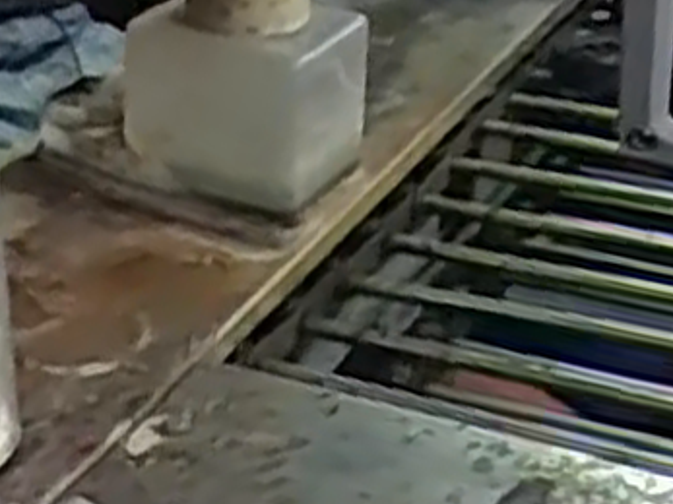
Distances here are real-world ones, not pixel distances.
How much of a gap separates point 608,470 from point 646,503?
25 millimetres

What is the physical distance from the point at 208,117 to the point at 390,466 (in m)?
0.28

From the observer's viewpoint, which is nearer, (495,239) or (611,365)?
(611,365)

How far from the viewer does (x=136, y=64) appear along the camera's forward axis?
2.836ft

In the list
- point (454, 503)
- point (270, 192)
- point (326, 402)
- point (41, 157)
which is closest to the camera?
point (454, 503)

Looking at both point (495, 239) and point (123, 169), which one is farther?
point (495, 239)

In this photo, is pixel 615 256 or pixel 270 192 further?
pixel 615 256

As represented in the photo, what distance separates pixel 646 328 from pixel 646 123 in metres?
0.59

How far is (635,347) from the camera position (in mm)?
881

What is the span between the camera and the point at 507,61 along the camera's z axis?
1286 millimetres

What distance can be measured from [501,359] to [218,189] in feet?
0.68

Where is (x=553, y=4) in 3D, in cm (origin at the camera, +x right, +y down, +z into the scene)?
(21.5, -24.4, 140.4)

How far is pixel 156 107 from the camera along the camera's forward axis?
2.815 ft

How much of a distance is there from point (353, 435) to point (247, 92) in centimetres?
24.1

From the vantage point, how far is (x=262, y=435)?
66.3 centimetres

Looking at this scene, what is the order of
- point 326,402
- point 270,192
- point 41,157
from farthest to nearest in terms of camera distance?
1. point 41,157
2. point 270,192
3. point 326,402

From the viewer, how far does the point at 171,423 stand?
2.192 feet

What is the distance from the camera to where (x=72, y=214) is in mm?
885

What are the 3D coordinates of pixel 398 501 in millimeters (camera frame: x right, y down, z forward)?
(27, 108, 620)

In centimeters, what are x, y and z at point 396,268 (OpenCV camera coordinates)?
(4.1, 1.1, 96.7)

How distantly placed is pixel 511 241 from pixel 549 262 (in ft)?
0.16

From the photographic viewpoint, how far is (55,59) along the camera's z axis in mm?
1451

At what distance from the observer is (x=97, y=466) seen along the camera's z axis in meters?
0.64
